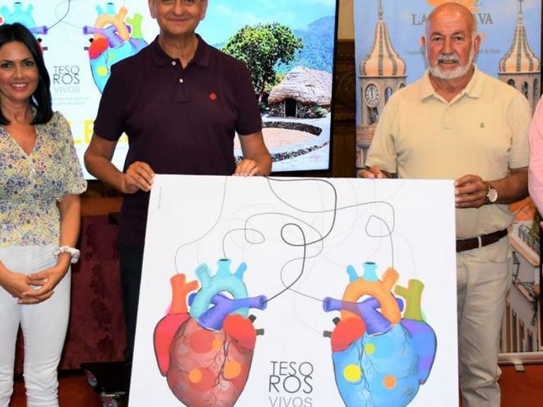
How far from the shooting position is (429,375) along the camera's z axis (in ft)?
6.99

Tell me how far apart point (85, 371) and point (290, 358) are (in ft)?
7.26

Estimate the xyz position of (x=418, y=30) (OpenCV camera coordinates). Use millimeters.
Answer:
(688, -810, 4076)

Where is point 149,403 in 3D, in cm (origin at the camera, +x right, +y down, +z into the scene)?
(-30, 49, 216)

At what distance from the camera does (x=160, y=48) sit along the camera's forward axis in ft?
9.13

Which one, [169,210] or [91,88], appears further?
[91,88]

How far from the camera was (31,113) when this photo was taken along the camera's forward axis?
8.83ft

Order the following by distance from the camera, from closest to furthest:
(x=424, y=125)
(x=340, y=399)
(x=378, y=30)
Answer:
(x=340, y=399) → (x=424, y=125) → (x=378, y=30)

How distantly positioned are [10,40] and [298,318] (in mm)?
1202

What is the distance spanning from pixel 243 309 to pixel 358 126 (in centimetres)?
203

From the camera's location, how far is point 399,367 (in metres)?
2.15

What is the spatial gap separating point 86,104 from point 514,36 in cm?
224

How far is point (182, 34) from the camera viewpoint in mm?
2708

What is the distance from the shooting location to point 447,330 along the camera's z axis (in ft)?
7.08

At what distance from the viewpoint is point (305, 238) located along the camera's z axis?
2.28 m

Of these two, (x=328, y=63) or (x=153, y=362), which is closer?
(x=153, y=362)

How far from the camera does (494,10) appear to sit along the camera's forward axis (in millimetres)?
4091

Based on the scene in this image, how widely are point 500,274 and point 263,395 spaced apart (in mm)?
991

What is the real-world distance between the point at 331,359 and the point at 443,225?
45 cm

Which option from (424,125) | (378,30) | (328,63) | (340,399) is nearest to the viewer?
(340,399)

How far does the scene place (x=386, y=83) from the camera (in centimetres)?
403

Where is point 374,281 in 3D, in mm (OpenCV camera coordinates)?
(263, 199, 2223)

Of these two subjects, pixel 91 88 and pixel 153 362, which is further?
pixel 91 88
